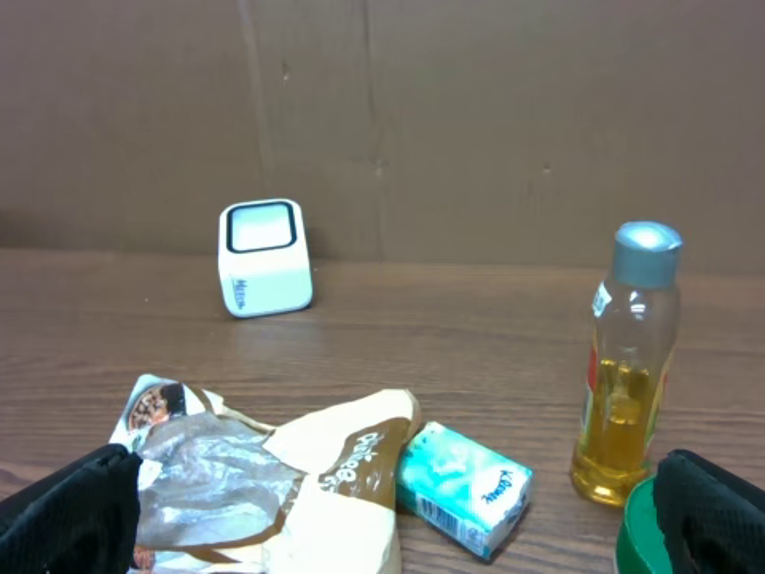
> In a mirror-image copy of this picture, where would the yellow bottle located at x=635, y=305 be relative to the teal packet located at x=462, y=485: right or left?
Left.
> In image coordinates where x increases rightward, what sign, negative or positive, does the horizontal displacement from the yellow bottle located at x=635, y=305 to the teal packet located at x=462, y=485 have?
Negative.
